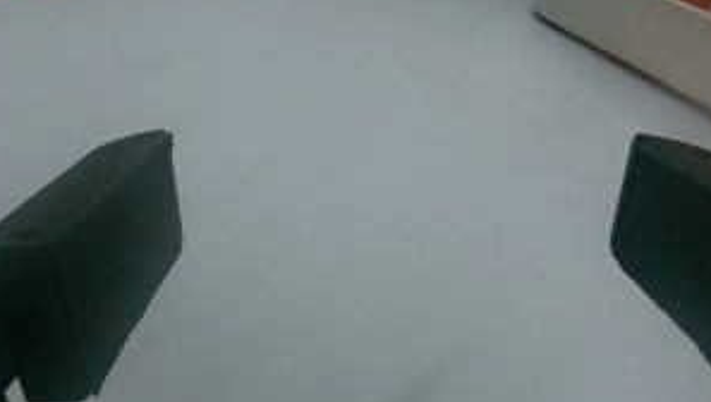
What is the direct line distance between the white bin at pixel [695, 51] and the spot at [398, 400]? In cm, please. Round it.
25
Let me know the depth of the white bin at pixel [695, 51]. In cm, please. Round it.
28
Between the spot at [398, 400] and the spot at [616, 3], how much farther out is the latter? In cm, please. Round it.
14
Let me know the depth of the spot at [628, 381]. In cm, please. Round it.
18
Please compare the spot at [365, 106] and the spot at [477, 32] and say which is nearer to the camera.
spot at [365, 106]
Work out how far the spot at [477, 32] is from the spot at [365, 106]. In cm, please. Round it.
12
